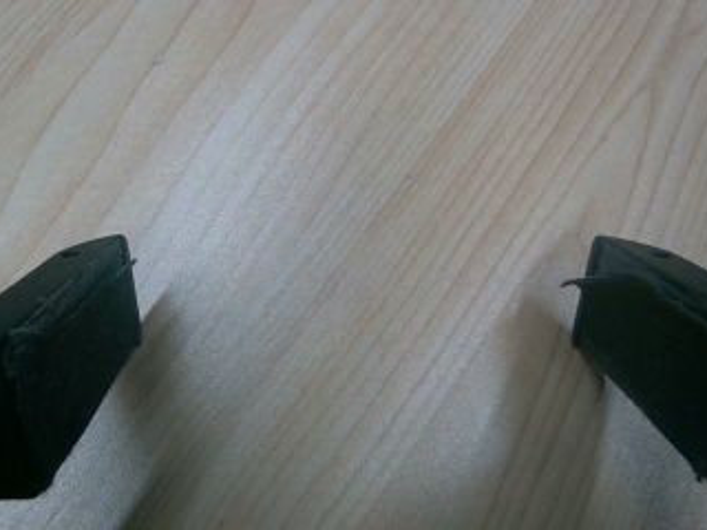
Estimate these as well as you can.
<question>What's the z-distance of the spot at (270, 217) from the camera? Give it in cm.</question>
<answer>About 10.6 cm.</answer>
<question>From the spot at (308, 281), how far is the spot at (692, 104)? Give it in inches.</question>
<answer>Around 4.2 in.</answer>
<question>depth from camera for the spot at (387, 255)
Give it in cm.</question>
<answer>10.4 cm.</answer>
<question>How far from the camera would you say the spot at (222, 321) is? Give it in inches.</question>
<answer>Maybe 3.8 in.</answer>
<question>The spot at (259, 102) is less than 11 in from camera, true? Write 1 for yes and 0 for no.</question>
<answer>1</answer>
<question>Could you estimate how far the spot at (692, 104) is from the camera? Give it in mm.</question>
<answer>Estimated at 126 mm.</answer>
